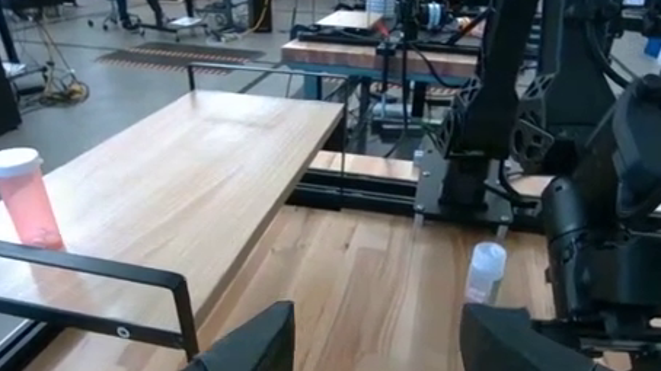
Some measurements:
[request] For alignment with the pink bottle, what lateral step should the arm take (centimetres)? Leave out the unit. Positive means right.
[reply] -19.5
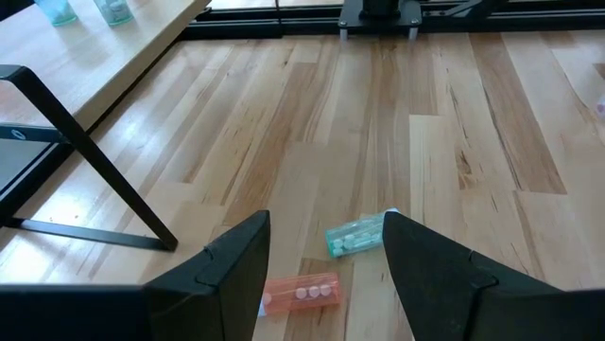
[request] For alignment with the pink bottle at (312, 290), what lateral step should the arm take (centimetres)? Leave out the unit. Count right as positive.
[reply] -0.5
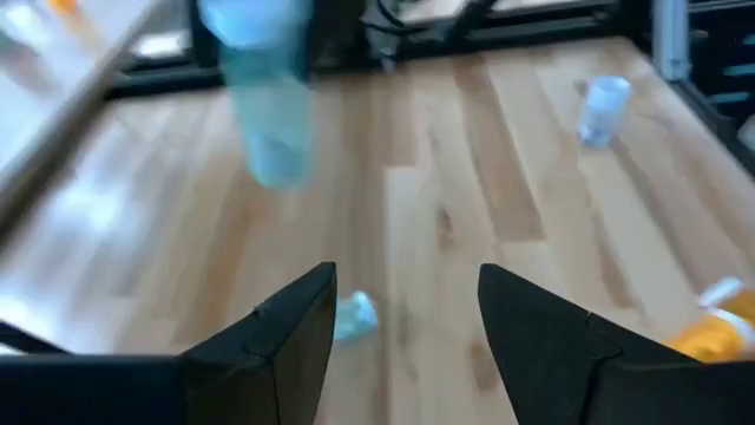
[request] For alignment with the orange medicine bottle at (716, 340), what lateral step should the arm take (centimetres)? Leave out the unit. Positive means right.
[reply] +19.8
